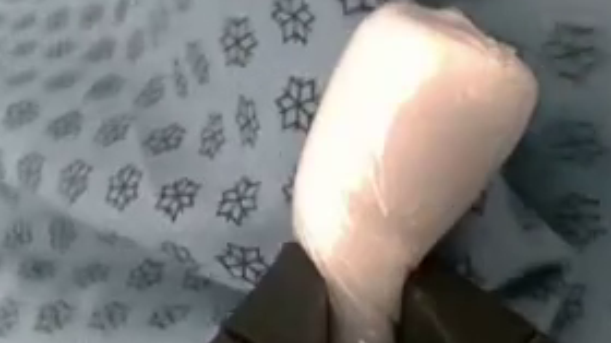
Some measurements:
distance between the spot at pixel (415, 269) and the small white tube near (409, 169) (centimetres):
1.6
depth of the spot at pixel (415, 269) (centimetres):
9.6
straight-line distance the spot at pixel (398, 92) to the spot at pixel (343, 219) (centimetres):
1.8
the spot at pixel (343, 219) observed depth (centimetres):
9.1
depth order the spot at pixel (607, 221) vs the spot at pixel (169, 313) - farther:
spot at pixel (169, 313)
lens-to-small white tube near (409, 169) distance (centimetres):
8.7
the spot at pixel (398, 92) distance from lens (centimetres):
8.6
